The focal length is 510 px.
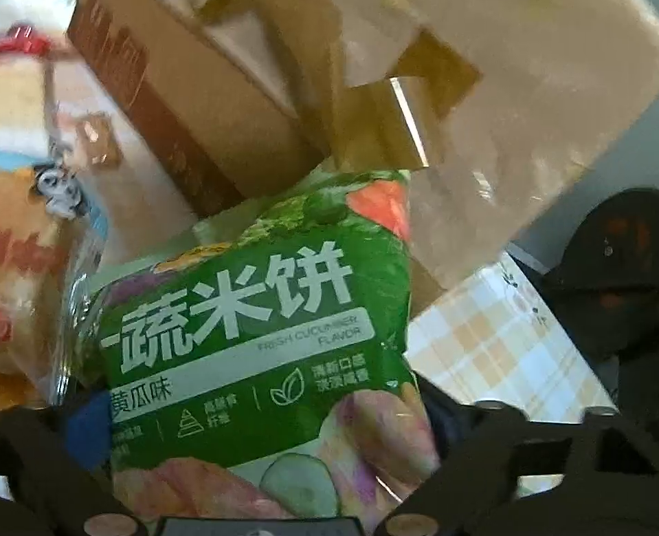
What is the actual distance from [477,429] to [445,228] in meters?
0.108

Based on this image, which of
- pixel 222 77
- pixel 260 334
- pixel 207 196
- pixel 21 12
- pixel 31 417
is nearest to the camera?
pixel 31 417

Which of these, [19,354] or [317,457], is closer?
[317,457]

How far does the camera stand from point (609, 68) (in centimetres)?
13.3

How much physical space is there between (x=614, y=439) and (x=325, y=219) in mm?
78

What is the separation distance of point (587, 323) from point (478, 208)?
4.134 ft

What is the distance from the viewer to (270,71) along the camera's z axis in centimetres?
20.3

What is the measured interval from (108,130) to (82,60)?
7.3 cm

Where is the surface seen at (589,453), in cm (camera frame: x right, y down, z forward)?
(4.4, 3.0, 7.3)

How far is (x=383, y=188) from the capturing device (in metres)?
0.126

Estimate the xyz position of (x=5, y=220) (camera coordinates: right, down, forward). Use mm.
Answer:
(-108, -16, 147)

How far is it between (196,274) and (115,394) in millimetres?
33

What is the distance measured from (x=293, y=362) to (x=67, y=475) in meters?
0.049

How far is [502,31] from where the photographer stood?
0.147 m

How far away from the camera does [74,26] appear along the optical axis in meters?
0.280

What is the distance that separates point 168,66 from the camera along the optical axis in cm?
23.9

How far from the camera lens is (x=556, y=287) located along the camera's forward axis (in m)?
1.370

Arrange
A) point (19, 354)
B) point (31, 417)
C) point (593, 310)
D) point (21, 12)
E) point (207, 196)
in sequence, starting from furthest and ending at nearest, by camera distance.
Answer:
point (593, 310)
point (21, 12)
point (207, 196)
point (19, 354)
point (31, 417)

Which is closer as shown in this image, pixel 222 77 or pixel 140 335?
pixel 140 335

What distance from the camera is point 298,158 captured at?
0.691 feet

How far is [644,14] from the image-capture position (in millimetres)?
120

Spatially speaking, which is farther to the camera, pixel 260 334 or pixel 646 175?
pixel 646 175

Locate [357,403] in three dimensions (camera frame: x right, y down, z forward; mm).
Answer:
(6, 26, 97)
